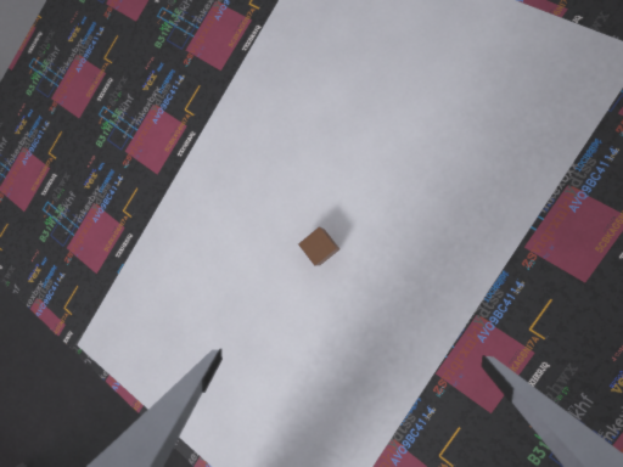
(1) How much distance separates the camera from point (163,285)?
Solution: Roughly 19.1 inches.
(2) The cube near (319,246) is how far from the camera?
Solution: Its depth is about 15.9 inches.
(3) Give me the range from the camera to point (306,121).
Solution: The camera is 17.9 inches from point (306,121).
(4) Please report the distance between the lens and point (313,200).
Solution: Depth: 17.5 inches.
